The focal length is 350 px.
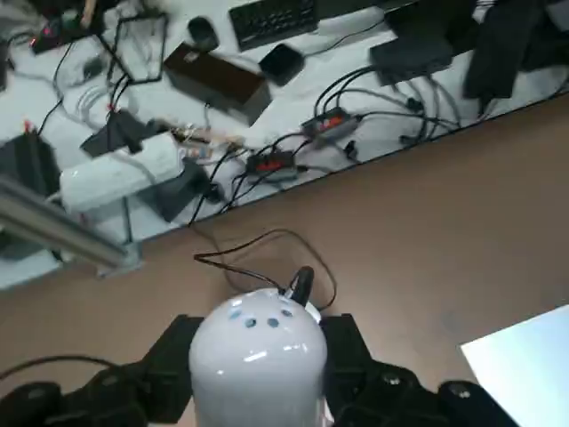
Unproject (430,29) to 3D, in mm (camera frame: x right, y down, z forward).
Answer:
(299, -391, 711)

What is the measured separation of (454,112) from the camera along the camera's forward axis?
66.7 cm

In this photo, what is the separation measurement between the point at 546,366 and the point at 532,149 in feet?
1.200

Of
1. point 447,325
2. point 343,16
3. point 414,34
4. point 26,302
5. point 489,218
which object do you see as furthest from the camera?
point 343,16

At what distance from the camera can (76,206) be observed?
0.582 m

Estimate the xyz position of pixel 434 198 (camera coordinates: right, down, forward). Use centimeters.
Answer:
(25.8, -3.2, 60.1)

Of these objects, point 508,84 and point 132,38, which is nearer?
point 508,84

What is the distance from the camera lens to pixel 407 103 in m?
0.671

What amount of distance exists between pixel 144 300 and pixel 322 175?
0.387 m

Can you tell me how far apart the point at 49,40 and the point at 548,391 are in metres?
1.271

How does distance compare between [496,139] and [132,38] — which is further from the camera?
[132,38]

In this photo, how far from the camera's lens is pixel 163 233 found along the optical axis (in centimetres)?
64.1

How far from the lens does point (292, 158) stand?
646mm

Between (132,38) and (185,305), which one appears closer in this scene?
(185,305)

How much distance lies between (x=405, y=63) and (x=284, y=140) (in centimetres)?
29.2

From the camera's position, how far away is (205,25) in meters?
0.792

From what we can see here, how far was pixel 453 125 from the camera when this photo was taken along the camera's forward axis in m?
0.655

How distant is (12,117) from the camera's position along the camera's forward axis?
2.624 ft

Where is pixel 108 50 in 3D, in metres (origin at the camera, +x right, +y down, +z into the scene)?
(-0.421, -0.392, 0.800)

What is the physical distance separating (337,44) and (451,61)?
0.805ft

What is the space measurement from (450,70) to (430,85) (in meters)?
0.057

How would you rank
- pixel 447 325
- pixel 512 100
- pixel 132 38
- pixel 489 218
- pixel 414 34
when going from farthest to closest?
pixel 132 38 > pixel 414 34 > pixel 512 100 > pixel 489 218 > pixel 447 325

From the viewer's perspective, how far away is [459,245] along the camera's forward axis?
56.5cm
